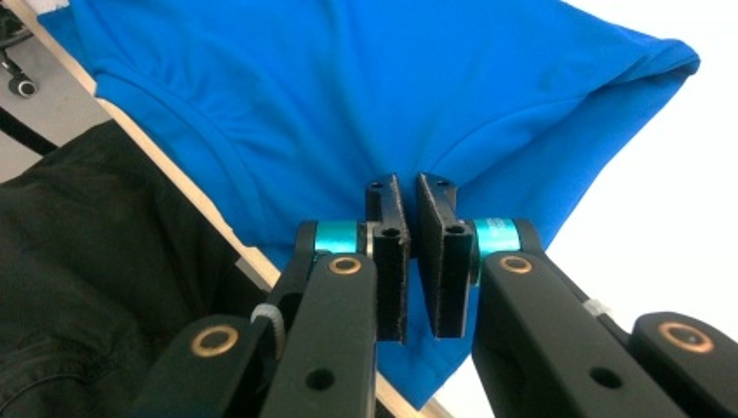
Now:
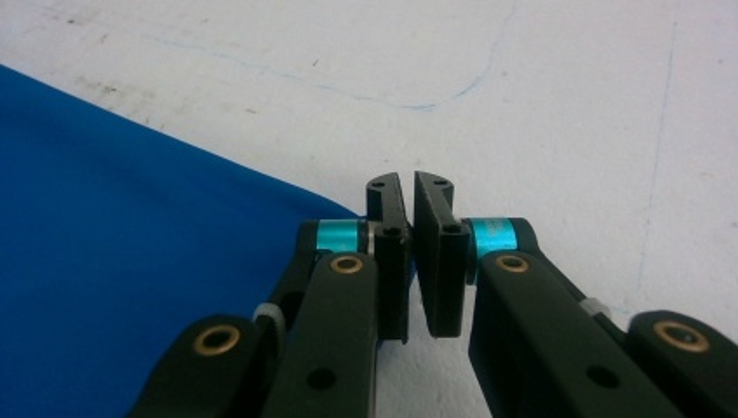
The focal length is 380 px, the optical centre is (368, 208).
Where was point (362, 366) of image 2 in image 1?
on the gripper
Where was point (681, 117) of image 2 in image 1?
out of view
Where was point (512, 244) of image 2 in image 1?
on the gripper
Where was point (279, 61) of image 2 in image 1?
out of view
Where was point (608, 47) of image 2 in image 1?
out of view
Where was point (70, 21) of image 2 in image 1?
out of view
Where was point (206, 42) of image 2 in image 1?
out of view
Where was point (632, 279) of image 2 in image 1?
out of view
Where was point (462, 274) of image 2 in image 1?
on the gripper
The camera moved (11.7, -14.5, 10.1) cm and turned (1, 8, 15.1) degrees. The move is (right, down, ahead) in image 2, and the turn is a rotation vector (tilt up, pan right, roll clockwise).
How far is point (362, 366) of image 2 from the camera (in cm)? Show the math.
Match in image 1: it moves with the camera, so can't triangulate
Depth ≈ 5.0 cm
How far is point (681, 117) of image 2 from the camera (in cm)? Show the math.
Match in image 1: out of view, so can't triangulate
Depth ≈ 14.6 cm
